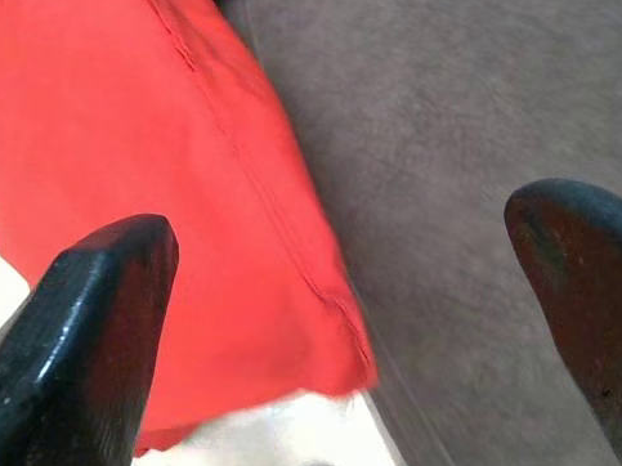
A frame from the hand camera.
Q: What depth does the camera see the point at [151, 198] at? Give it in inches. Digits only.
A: 9.6
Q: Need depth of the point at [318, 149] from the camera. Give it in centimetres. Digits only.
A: 27.9
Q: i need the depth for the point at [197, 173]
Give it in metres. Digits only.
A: 0.230
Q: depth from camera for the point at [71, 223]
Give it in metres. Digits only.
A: 0.295
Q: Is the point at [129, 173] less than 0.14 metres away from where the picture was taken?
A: no
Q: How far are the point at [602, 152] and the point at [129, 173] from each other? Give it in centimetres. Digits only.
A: 22.7
